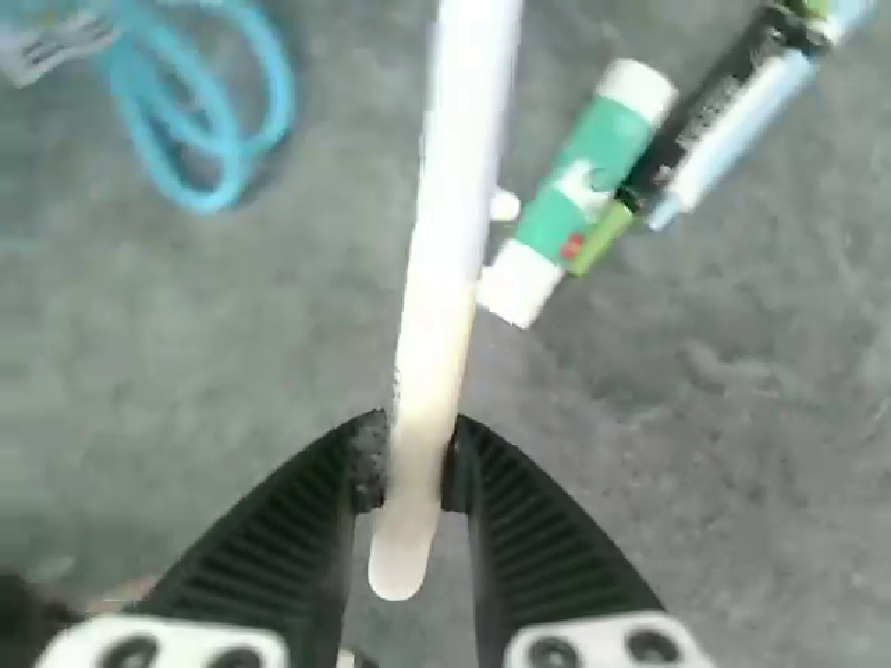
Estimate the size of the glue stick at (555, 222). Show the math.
Actual span ≈ 8.4 cm
Edges: (498, 316), (650, 70)
Span in the image = √((650 − 498)² + (316 − 70)²) = 289 px
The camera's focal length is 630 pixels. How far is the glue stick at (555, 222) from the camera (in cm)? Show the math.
Distance from the camera = focal length × actual span / span in the image = 630 × 8.4 / 289 = 18.3 cm
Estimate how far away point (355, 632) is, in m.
0.22
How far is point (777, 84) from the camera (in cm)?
18.8
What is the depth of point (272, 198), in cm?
19.2
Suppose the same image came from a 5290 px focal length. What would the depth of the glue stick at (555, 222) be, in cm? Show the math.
Distance from the camera = focal length × actual span / span in the image = 5290 × 8.4 / 289 = 153.8 cm
